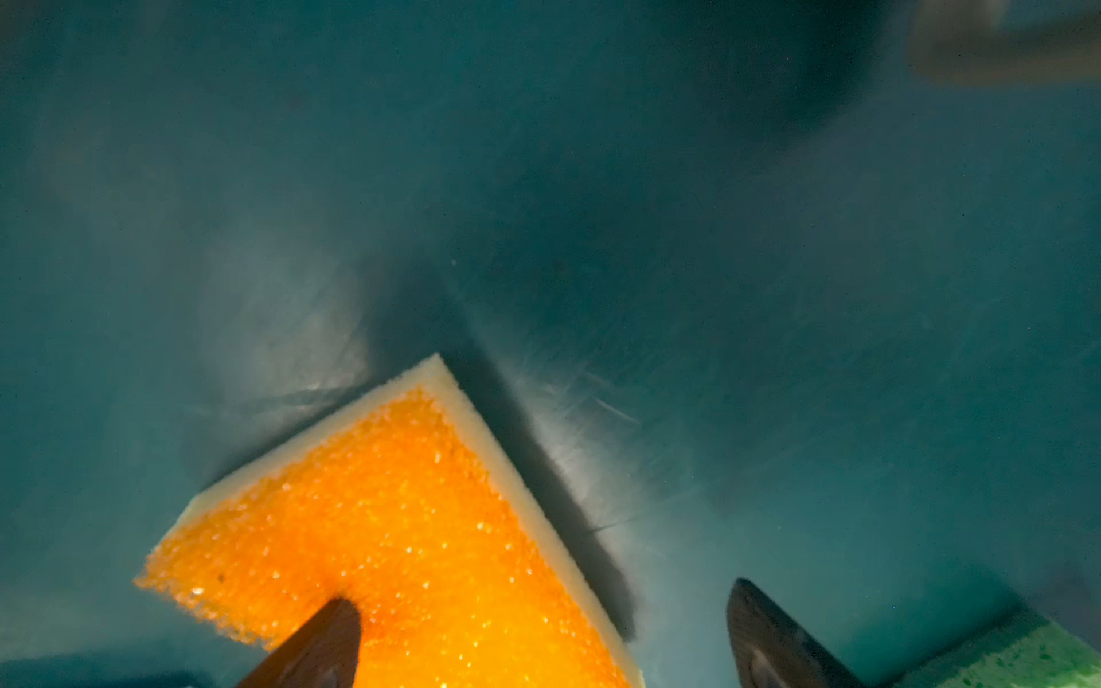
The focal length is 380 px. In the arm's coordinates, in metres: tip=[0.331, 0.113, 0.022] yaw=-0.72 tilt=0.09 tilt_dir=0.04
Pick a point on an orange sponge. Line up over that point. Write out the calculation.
Orange sponge: at (387, 512)
Spot straight below the gripper: (540, 597)
Error right in the image ≈ -0.033 m
Error up in the image ≈ 0.026 m
Image right, in the arm's axes = (cos(yaw), sin(yaw)) = (cos(-0.72), sin(-0.72)) = (0.752, -0.659)
Image up, in the arm's axes = (-sin(yaw), cos(yaw)) = (0.659, 0.752)
Move = error right × image right + error up × image up = -0.033 × (0.752, -0.659) + 0.026 × (0.659, 0.752) = (-0.008, 0.041) m
Goal = tip + move = (0.331, 0.113) + (-0.008, 0.041) = (0.323, 0.154) m
Distance to move = √((-0.008)² + 0.041²) = 0.042 m
Lined up already (within 0.02 m)? 0.042 ≥ 0.02, so no
